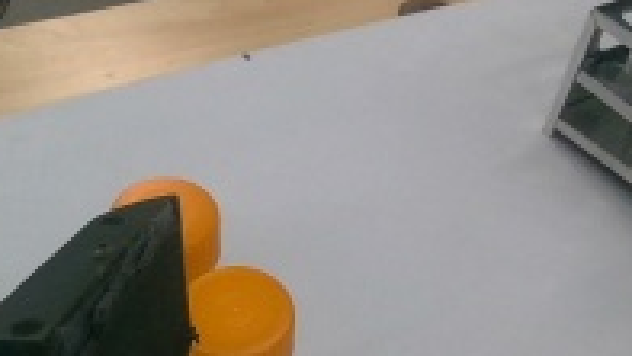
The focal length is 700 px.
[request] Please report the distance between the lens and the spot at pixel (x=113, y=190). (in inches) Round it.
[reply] approximately 12 in
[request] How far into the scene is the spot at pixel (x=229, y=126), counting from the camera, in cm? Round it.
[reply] approximately 34 cm
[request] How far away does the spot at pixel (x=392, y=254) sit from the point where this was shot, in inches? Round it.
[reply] approximately 12 in
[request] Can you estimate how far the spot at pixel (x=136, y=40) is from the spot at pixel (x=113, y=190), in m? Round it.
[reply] approximately 0.15 m
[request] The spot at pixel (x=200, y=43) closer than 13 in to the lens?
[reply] no
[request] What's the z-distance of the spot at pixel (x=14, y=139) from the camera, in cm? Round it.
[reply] approximately 32 cm
